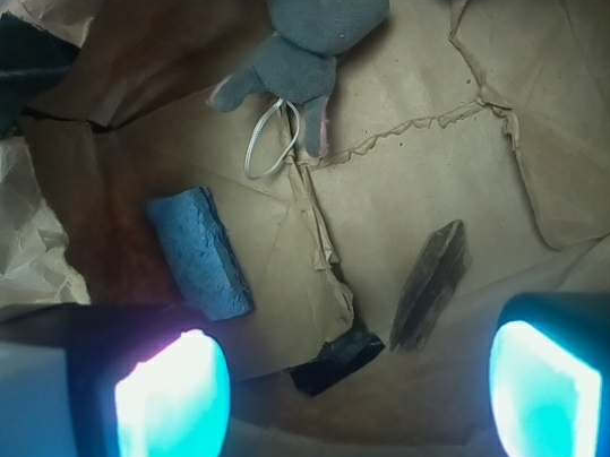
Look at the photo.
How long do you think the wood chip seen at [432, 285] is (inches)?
3 inches
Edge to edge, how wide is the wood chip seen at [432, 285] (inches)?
1 inch
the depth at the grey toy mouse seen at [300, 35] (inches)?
6 inches
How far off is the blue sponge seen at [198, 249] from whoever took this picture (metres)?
0.18 metres
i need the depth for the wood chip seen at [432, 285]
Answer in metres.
0.19 metres
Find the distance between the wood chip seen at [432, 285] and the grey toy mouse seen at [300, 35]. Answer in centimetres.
13 centimetres
